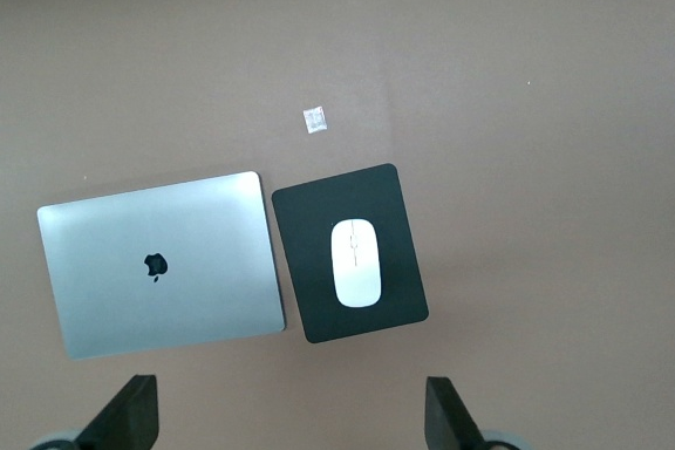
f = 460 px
What's the distance between the white mouse at (355, 257) and the laptop lid at (168, 266) in meters? 0.244 meters
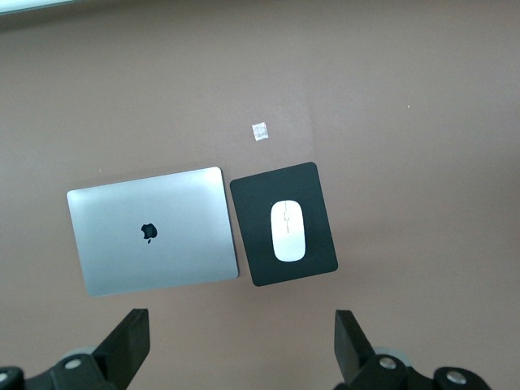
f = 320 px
What's the distance between the mouse at (288, 229) and the laptop lid at (149, 233) in meters? 0.261 meters
